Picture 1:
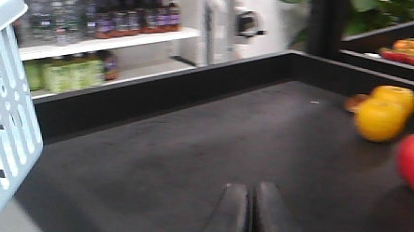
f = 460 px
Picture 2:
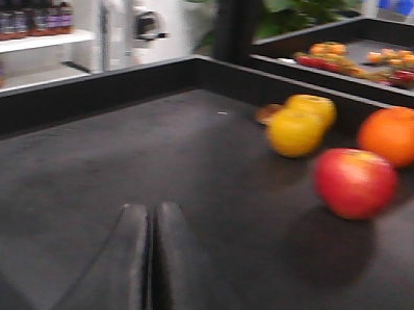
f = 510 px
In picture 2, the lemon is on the right.
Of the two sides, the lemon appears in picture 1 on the right.
